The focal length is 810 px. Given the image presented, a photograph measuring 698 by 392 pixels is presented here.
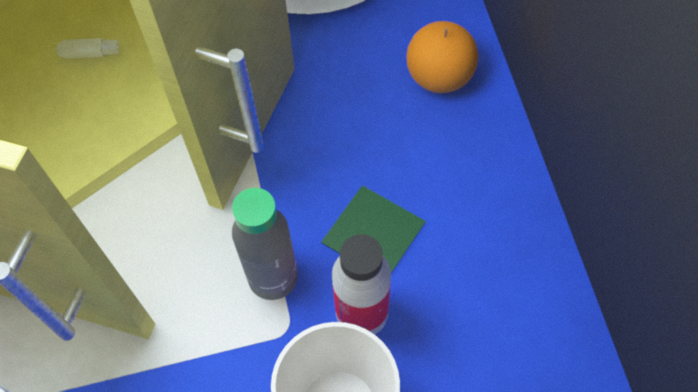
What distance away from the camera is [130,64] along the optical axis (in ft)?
2.504

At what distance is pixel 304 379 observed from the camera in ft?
2.037

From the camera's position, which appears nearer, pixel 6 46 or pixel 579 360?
pixel 579 360

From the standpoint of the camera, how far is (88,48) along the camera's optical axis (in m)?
0.756

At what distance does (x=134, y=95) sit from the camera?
747mm

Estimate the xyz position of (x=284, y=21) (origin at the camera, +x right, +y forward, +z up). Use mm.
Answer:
(-56, 703, 152)

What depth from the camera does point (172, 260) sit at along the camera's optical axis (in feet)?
2.263

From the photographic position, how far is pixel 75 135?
2.388 feet

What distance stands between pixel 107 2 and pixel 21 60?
0.100 metres

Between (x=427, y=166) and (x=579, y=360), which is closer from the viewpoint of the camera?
(x=579, y=360)

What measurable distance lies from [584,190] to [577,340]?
12.2 centimetres

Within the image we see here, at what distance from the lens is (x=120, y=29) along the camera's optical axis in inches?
30.79

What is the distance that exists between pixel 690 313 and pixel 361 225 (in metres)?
0.284

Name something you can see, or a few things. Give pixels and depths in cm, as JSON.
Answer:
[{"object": "plug", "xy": [87, 48], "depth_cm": 75.6}, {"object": "bottle", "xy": [263, 244], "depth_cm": 58.1}, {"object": "tile", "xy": [376, 224], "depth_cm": 70.1}]

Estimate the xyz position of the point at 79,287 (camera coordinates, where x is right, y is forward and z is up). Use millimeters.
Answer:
(-191, 573, -65)

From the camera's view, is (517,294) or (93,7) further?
(93,7)

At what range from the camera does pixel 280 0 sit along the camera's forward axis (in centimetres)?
67.5

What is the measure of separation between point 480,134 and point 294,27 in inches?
8.51
